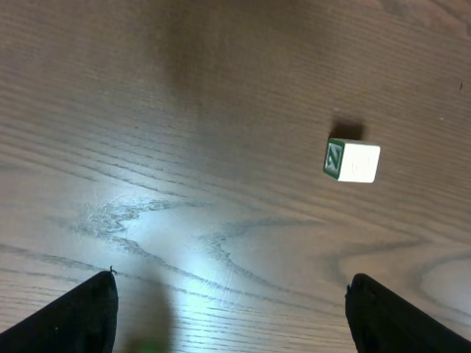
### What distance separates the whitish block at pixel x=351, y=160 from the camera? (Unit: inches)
Maybe 9.5in.

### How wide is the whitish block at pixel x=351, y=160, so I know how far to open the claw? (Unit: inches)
I'd estimate 1.5in.

